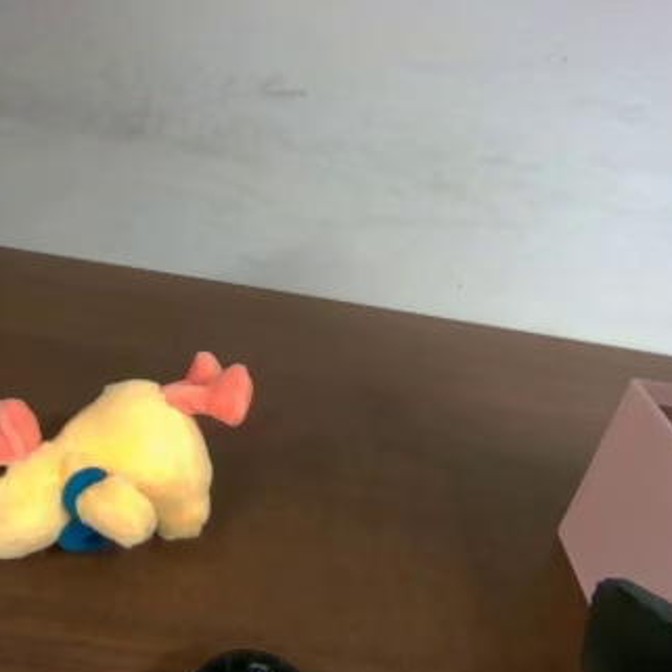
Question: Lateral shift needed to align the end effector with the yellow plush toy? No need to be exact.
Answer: 76 millimetres left

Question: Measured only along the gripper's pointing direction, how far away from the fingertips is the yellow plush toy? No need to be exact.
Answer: 176 millimetres

